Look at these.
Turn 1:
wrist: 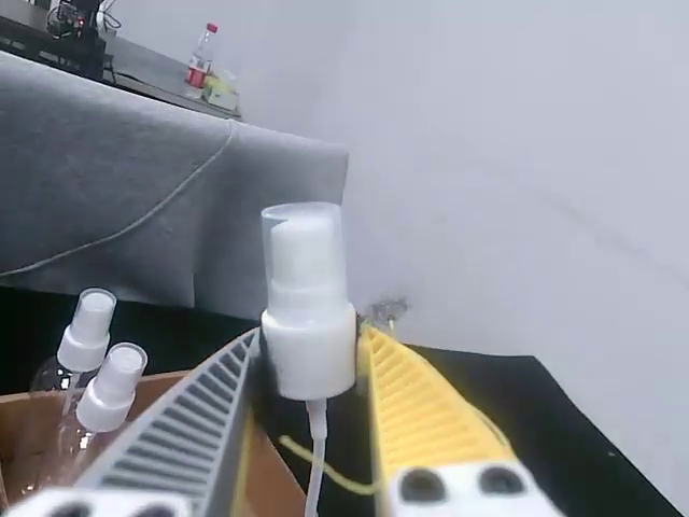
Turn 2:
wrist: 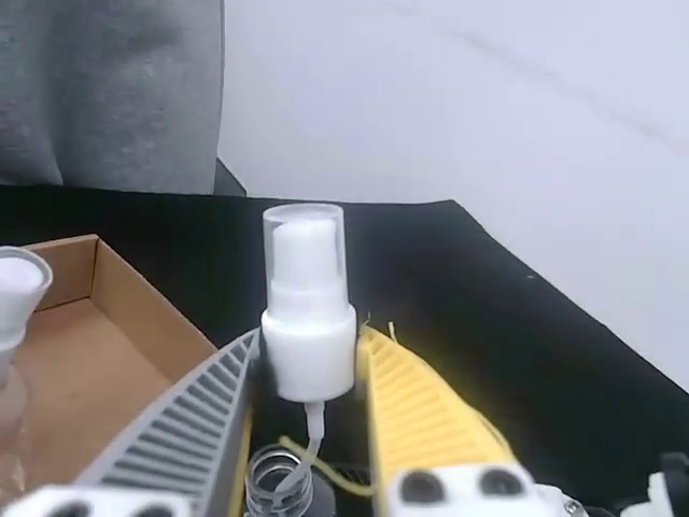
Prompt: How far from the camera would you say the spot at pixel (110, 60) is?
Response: 16.2 in

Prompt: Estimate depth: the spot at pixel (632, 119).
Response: 31.2 in

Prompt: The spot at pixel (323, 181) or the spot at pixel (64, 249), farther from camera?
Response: The spot at pixel (323, 181)

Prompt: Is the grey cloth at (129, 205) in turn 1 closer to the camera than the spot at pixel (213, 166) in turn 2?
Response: Yes

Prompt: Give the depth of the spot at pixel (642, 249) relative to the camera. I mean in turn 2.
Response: 31.9 in

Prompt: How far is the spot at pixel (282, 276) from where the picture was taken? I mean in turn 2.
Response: 4.7 in

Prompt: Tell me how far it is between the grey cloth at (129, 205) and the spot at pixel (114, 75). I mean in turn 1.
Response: 44.0 in

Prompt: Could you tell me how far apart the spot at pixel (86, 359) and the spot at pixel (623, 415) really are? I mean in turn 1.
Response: 35.2 in

